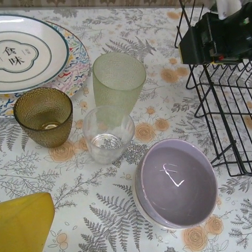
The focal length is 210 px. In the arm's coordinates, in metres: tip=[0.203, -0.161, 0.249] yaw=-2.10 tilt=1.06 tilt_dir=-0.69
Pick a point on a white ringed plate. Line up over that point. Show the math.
White ringed plate: at (16, 52)
Where the gripper would land: (110, 241)
Error right in the picture ≈ -0.212 m
Error up in the picture ≈ 0.308 m
Picture right, in the arm's axes = (cos(yaw), sin(yaw)) = (cos(-2.10), sin(-2.10)) = (-0.505, -0.863)
Picture up, in the arm's axes = (-sin(yaw), cos(yaw)) = (0.863, -0.505)
Move = error right × picture right + error up × picture up = -0.212 × (-0.505, -0.863) + 0.308 × (0.863, -0.505) = (0.373, 0.027) m
New position = tip + move = (0.203, -0.161) + (0.373, 0.027) = (0.576, -0.134) m
Length of the move = √(0.373² + 0.027²) = 0.374 m
Lined up already (within 0.02 m)? 0.374 ≥ 0.02, so no
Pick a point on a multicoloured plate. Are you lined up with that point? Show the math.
Multicoloured plate: at (73, 68)
Where the gripper would land: (110, 241)
Error right in the picture ≈ -0.105 m
Error up in the picture ≈ 0.299 m
Picture right, in the arm's axes = (cos(yaw), sin(yaw)) = (cos(-2.10), sin(-2.10)) = (-0.505, -0.863)
Picture up, in the arm's axes = (-sin(yaw), cos(yaw)) = (0.863, -0.505)
Move = error right × picture right + error up × picture up = -0.105 × (-0.505, -0.863) + 0.299 × (0.863, -0.505) = (0.311, -0.060) m
New position = tip + move = (0.203, -0.161) + (0.311, -0.060) = (0.514, -0.221) m
Length of the move = √(0.311² + (-0.060)²) = 0.317 m
Lined up (within 0.02 m)? 0.317 ≥ 0.02, so no
